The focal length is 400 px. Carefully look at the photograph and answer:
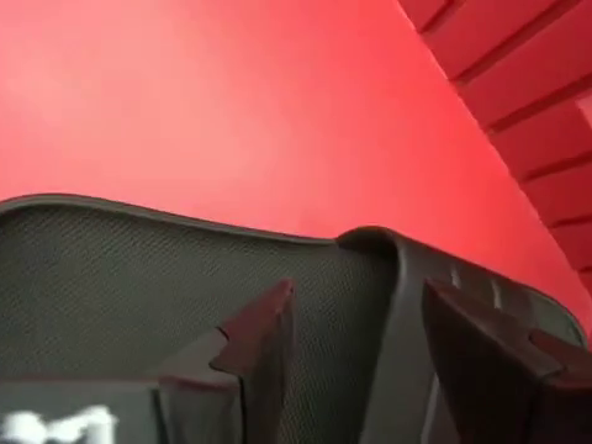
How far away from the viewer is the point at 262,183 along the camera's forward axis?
184 millimetres

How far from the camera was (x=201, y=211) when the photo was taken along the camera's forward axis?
0.574ft

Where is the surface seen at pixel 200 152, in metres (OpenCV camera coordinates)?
(-0.042, -0.031, 0.180)

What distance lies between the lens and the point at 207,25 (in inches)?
7.59

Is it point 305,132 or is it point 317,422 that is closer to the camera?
point 317,422

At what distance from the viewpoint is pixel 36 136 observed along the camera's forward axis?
16.7cm

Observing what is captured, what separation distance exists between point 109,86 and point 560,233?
242 mm

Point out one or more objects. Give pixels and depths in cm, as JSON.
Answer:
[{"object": "black slide", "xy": [109, 290], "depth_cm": 14.8}]

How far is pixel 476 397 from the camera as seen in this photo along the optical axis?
75 mm

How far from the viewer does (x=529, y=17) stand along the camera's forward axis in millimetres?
168

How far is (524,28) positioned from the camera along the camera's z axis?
0.568 ft

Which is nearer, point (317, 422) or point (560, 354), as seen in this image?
point (560, 354)

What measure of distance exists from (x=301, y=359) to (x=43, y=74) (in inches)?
6.20

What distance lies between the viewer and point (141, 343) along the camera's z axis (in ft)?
0.486

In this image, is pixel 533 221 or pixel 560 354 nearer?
pixel 560 354

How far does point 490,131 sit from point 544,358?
186 mm

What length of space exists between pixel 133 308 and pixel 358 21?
0.178m

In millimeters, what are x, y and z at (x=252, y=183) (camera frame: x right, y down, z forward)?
(-19, -17, 183)
